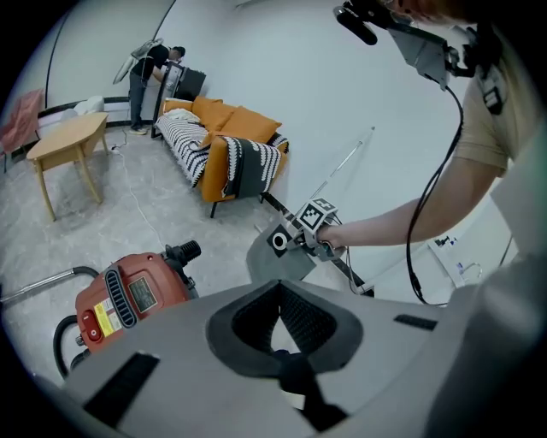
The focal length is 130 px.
1. How much distance separates the camera from the spot at pixel <226, 139>, in centimeters? Leave out the unit.
57.0
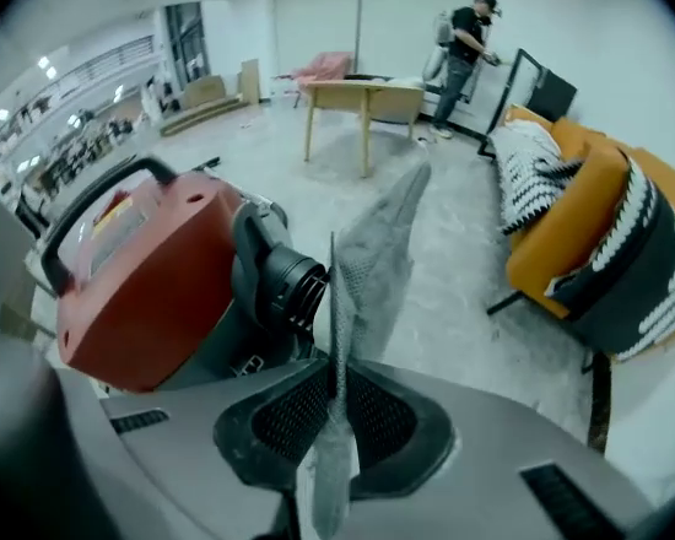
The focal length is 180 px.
2. How much distance separates the camera from the spot at pixel <276, 160>, in centimeters? Leave out the unit.
111.1
